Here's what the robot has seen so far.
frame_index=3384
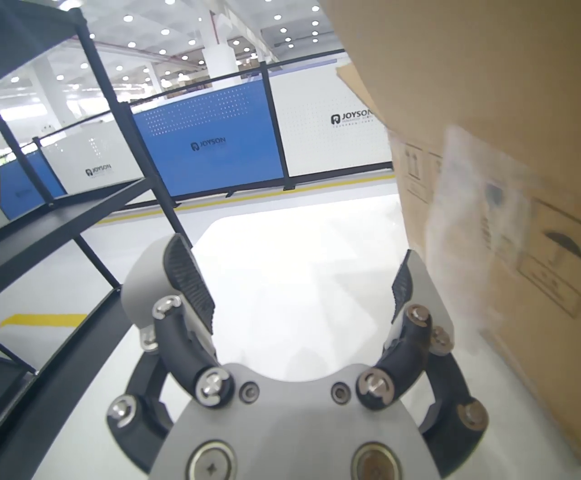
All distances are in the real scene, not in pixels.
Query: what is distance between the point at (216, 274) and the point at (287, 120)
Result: Approximately 210.1 centimeters.
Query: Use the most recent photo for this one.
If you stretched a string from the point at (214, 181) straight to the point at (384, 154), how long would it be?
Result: roughly 182.5 centimeters
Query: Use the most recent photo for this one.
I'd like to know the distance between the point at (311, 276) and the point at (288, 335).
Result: Around 8.7 centimeters, point to point.
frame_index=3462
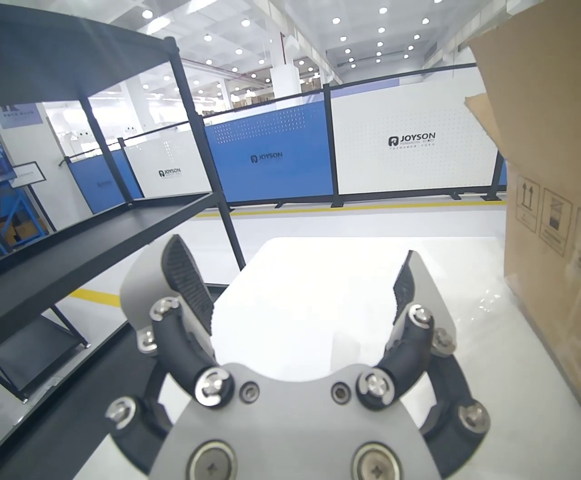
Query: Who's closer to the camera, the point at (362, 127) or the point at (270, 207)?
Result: It's the point at (362, 127).
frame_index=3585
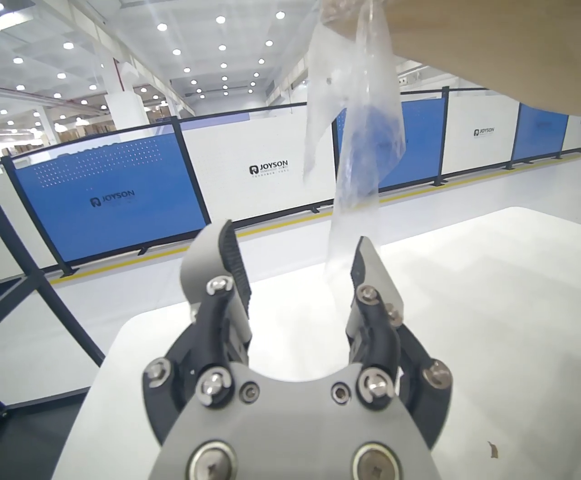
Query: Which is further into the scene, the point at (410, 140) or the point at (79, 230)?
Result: It's the point at (410, 140).
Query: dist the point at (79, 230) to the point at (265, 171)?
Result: The distance is about 184.7 centimeters.
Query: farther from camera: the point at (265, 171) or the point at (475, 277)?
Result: The point at (265, 171), I'd say.
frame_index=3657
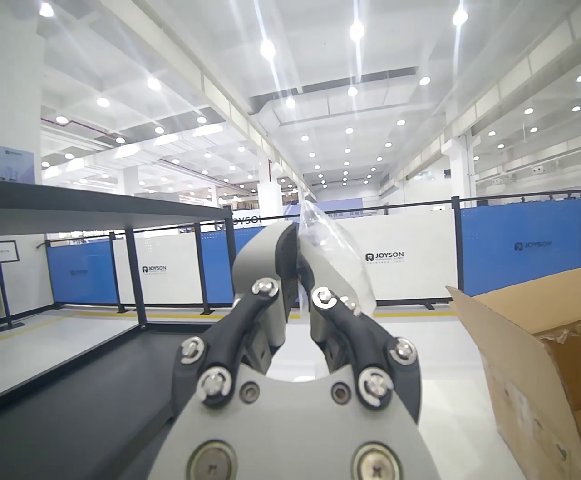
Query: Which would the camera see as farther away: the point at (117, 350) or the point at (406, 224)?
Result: The point at (406, 224) sits farther back.
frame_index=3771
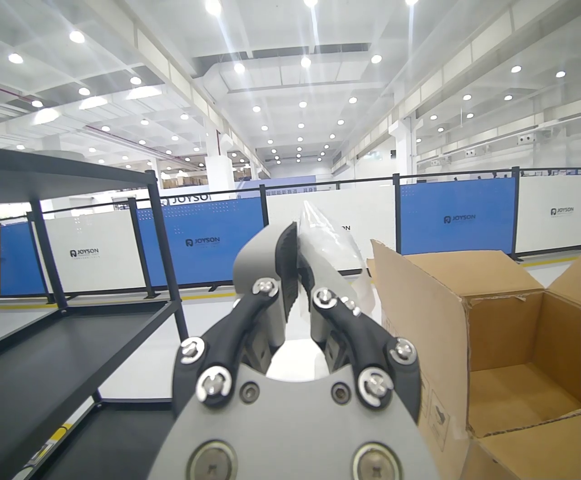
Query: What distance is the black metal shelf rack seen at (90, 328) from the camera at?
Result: Around 50.1 centimeters.
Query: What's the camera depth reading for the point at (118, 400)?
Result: The point at (118, 400) sits about 66.1 centimeters away.
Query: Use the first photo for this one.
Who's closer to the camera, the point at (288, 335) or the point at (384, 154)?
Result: The point at (288, 335) is closer.
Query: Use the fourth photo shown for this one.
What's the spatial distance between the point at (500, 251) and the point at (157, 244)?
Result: My estimate is 393.8 centimeters.
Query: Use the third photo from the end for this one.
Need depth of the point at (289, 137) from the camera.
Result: The camera is 212.6 centimeters from the point at (289, 137).
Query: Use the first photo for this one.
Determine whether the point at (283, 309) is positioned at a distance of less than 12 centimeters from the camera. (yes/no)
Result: no
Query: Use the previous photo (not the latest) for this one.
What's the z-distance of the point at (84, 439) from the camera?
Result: 27.6 centimeters, roughly.
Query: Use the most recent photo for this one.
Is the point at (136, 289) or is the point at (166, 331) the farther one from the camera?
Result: The point at (136, 289).
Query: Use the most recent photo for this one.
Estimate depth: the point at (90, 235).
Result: 238.1 centimeters, roughly.
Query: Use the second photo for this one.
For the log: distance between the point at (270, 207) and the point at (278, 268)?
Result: Roughly 238.0 centimeters.
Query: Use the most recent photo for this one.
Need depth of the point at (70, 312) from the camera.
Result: Estimated at 58.3 centimeters.
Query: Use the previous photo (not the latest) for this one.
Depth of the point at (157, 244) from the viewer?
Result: 281.0 centimeters.
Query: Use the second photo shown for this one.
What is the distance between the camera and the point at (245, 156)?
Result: Around 244.5 centimeters.
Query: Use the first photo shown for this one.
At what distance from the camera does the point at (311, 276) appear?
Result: Approximately 28.7 centimeters.
